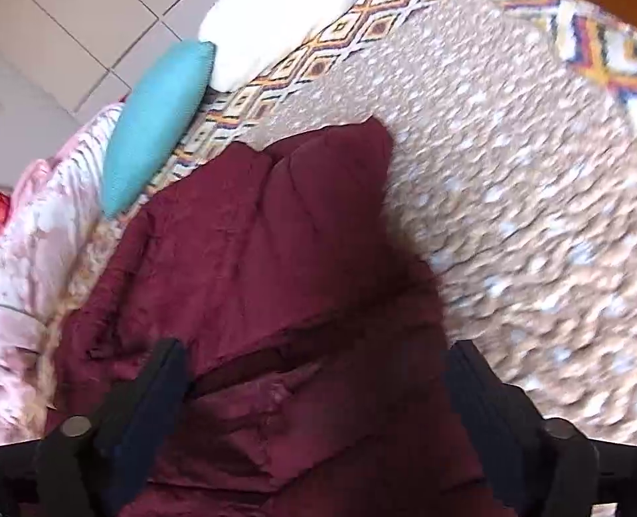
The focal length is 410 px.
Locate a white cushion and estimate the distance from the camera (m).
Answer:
(283,9), 0.676 m

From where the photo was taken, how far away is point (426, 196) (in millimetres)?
302

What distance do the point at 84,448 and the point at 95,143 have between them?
122.6 cm

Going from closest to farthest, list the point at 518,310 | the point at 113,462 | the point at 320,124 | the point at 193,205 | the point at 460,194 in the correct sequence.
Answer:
the point at 113,462 < the point at 518,310 < the point at 460,194 < the point at 193,205 < the point at 320,124

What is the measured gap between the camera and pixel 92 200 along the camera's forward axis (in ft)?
3.240

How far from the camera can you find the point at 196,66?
74.1 centimetres

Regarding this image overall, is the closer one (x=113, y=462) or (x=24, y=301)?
(x=113, y=462)

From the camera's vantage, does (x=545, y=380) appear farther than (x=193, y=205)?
No

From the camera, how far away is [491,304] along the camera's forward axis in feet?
0.736

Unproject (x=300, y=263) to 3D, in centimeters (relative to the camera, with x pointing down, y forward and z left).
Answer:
(0.3, 25.3, 1.1)

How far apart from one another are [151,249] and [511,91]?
0.363 m

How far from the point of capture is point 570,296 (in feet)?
0.633

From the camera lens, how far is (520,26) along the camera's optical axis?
0.340 m

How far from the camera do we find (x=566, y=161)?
9.24 inches

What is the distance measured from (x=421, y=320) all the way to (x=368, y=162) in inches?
5.63

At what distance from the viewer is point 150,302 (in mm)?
322

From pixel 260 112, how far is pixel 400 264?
50.4cm

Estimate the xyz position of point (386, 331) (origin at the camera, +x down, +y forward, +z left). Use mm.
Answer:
(41, 221, -38)
